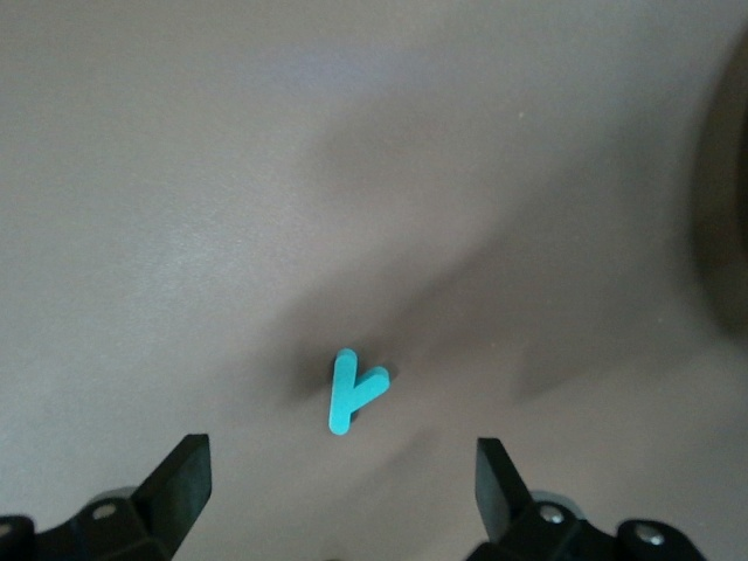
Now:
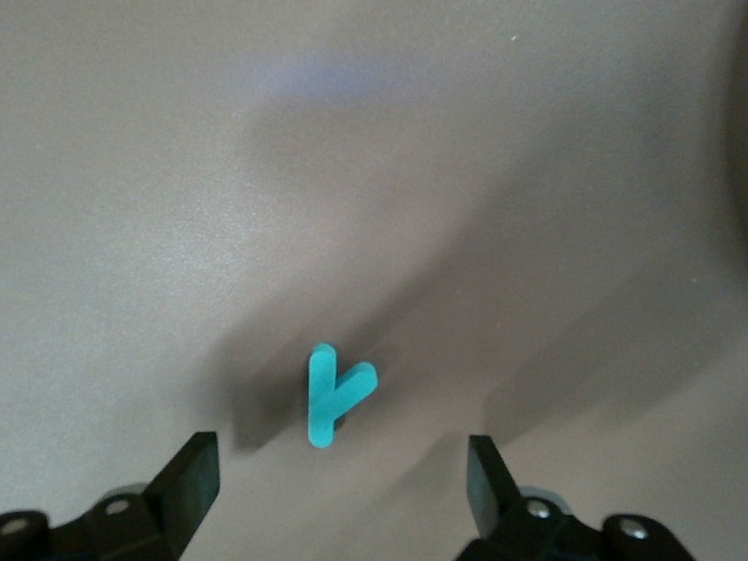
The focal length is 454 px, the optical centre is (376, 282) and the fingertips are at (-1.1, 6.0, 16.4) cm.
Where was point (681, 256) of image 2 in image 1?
[650, 298]
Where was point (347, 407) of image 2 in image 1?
[363, 403]
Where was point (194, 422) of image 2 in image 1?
[236, 405]
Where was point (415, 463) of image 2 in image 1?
[415, 452]
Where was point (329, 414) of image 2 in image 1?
[347, 407]
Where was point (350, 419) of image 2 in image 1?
[364, 412]
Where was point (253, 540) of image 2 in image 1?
[272, 509]
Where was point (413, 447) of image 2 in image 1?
[414, 439]
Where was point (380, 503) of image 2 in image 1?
[380, 481]
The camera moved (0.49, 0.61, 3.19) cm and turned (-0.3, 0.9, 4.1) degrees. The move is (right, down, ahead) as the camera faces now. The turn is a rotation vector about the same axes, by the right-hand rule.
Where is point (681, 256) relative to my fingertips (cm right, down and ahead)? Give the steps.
In image 1: (650, 298)
Lens distortion: small
Corrected for the turn = (650, 298) rotated by (0.3, -0.9, -4.1) degrees = (641, 276)
Shift in x = 641 - 681 = -40 px
Pixels from centre = 641 - 376 = 265 px
Depth = (focal length * move right - pixels from centre * move ahead) / shift = (454 * 0.49 - 265 * 3.19) / (-40) = (222.46 - 845.35) / (-40) = -622.89 / (-40) = 15.6 cm
Right of the camera = (x - centre x) * depth / focal length = (681 - 376) * 15.6 / 454 = 10.5 cm
Down from the camera = (y - centre y) * depth / focal length = (256 - 282) * 15.6 / 454 = -0.9 cm
Offset = (right, down, depth) - fingertips = (10.5, -0.9, 15.6) - (-1.1, 6.0, 16.4) = (11.6, -6.9, -0.8) cm
Would closing now pinch that exact spot? no
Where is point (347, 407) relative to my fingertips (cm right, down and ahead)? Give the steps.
In image 1: (363, 403)
Lens distortion: small
Corrected for the turn = (363, 403) rotated by (0.3, -0.9, -4.1) degrees = (364, 401)
Shift in x = 364 - 347 = 17 px
Pixels from centre = 364 - 376 = -12 px
Depth = (focal length * move right - pixels from centre * move ahead) / shift = (454 * 0.49 - (-12) * 3.19) / 17 = (222.46 - (-38.28)) / 17 = 260.74 / 17 = 15.3 cm
Right of the camera = (x - centre x) * depth / focal length = (347 - 376) * 15.3 / 454 = -1.0 cm
Down from the camera = (y - centre y) * depth / focal length = (407 - 282) * 15.3 / 454 = 4.2 cm
Offset = (right, down, depth) - fingertips = (-1.0, 4.2, 15.3) - (-1.1, 6.0, 16.4) = (0.1, -1.8, -1.1) cm
Would closing now pinch that exact spot? no
